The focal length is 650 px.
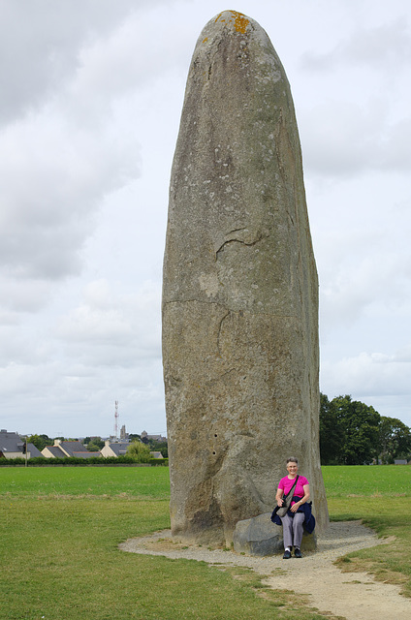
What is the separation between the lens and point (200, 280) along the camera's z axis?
10844 millimetres

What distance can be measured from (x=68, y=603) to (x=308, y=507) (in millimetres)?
3849

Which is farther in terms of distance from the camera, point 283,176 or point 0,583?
point 283,176

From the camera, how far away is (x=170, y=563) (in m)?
8.84

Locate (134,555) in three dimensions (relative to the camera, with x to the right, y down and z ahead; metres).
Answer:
(-1.06, 3.64, 9.59)

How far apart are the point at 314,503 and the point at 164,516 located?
14.7 feet

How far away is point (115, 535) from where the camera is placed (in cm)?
1170

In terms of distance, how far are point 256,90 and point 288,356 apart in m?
4.71

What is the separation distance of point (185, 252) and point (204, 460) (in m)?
3.49

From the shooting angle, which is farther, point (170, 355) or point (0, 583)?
point (170, 355)

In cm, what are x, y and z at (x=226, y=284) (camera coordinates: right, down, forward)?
(34, -42, 1066)

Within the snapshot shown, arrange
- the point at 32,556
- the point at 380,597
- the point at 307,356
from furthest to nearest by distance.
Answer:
the point at 307,356 → the point at 32,556 → the point at 380,597

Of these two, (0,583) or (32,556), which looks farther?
(32,556)

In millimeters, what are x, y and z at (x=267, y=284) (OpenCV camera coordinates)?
(1004, -419, 10562)

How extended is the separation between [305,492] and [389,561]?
5.26 ft

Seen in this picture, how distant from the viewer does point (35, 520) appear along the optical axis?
1358 cm

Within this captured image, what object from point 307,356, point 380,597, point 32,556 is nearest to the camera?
point 380,597

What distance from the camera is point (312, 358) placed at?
1222 centimetres

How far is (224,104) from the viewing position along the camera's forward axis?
11.3 m

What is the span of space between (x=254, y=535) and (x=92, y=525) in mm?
4729

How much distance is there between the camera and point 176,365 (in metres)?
10.8

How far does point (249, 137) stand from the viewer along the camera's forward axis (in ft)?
36.5

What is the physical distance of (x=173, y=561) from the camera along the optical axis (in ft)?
29.6
